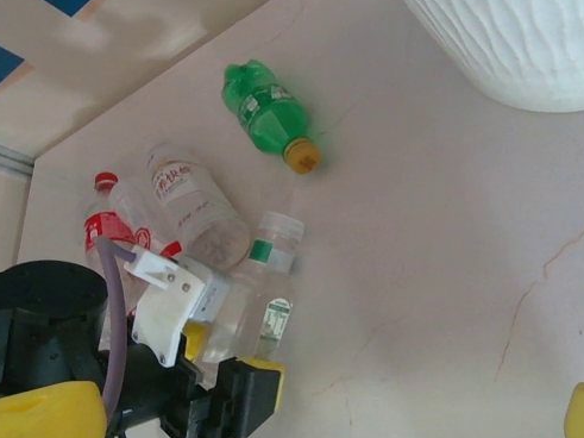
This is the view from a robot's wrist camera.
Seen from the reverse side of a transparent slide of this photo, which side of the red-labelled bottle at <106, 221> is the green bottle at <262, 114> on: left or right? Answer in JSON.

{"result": "left"}

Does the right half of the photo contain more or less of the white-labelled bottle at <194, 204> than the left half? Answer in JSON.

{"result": "less"}

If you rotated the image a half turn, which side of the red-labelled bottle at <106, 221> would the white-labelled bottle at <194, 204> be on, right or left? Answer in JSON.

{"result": "left"}

